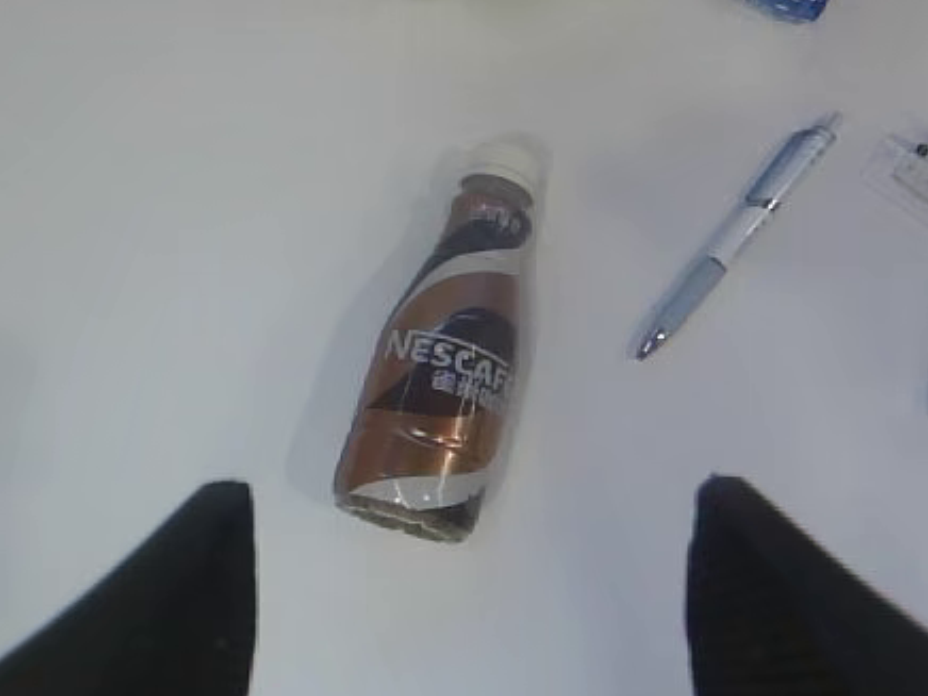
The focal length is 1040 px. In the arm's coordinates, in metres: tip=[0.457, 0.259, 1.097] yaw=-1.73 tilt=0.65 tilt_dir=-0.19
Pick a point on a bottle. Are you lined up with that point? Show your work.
Bottle: at (420, 462)
Where the gripper would land, going straight down: (442, 572)
Offset right in the picture ≈ -0.010 m
Offset up in the picture ≈ 0.039 m
Picture right, in the arm's axes = (cos(yaw), sin(yaw)) = (cos(-1.73), sin(-1.73)) = (-0.159, -0.987)
Picture up, in the arm's axes = (-sin(yaw), cos(yaw)) = (0.987, -0.159)
Move = offset right × picture right + offset up × picture up = -0.010 × (-0.159, -0.987) + 0.039 × (0.987, -0.159) = (0.040, 0.004) m
Target = tip + move = (0.457, 0.259) + (0.040, 0.004) = (0.497, 0.263) m
Length of the move = √(0.040² + 0.004²) = 0.040 m
Lined up (within 0.02 m)? 0.040 ≥ 0.02, so no
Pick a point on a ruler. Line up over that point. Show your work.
Ruler: at (922, 169)
Where the gripper would land, going straight down: (442, 572)
Offset right in the picture ≈ 0.214 m
Offset up in the picture ≈ 0.180 m
Picture right, in the arm's axes = (cos(yaw), sin(yaw)) = (cos(-1.73), sin(-1.73)) = (-0.159, -0.987)
Picture up, in the arm's axes = (-sin(yaw), cos(yaw)) = (0.987, -0.159)
Move = offset right × picture right + offset up × picture up = 0.214 × (-0.159, -0.987) + 0.180 × (0.987, -0.159) = (0.144, -0.240) m
Target = tip + move = (0.457, 0.259) + (0.144, -0.240) = (0.601, 0.019) m
Length of the move = √(0.144² + (-0.240)²) = 0.280 m
Lined up before moving (within 0.02 m)? 0.280 ≥ 0.02, so no
